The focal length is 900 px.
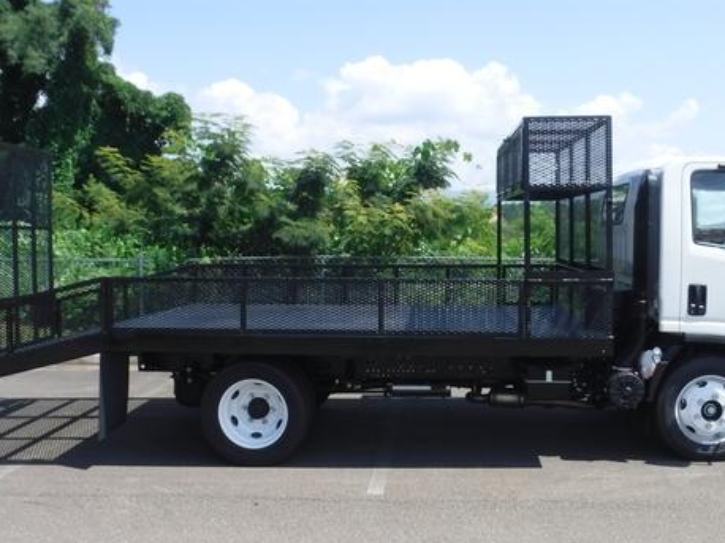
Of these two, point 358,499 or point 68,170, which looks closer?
point 358,499

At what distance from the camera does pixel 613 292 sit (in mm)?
6590

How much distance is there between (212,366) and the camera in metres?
7.07

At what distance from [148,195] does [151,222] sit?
479 millimetres

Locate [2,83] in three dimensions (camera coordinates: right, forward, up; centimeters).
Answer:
(-1242, 3131, 650)

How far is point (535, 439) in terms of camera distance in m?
7.53

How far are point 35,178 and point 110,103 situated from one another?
2383 cm

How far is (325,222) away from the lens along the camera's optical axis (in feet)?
45.8

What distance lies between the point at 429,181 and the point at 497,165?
6408 mm

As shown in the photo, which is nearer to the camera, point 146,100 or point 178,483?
point 178,483

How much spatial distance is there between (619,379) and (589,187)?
58.0 inches

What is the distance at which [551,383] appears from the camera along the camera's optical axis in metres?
6.70

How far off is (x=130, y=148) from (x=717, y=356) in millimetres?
27563

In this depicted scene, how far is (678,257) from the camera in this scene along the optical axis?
652 cm

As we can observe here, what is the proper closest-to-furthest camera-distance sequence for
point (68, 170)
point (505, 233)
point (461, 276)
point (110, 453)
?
point (110, 453)
point (461, 276)
point (505, 233)
point (68, 170)

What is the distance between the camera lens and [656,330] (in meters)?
6.71

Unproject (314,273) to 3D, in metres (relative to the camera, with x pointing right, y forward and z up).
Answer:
(-0.52, 9.69, -0.02)

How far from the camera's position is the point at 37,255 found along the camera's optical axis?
8374 millimetres

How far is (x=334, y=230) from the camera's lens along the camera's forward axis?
14.2 meters

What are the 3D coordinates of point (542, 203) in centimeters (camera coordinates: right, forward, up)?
(185, 925, 70)

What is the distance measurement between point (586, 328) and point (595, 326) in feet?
0.23

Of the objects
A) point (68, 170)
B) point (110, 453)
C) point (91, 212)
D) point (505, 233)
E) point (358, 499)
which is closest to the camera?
point (358, 499)

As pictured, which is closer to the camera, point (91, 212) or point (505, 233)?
point (505, 233)
